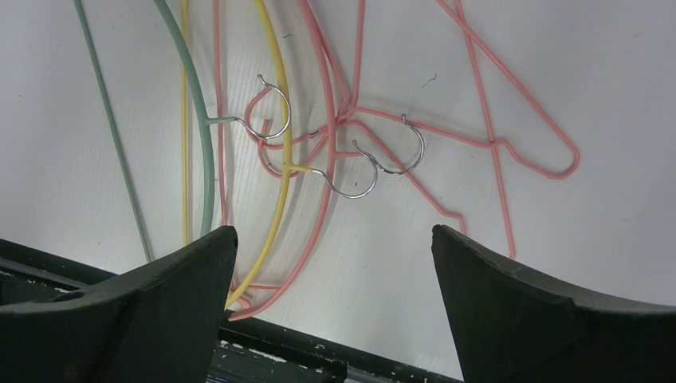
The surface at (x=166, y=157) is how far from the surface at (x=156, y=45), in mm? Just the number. 108
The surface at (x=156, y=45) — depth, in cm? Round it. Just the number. 32
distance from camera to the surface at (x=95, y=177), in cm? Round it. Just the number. 37
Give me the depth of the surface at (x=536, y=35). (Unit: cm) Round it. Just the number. 30
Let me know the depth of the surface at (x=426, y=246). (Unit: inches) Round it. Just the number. 14
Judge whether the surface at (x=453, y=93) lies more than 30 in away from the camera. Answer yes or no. no
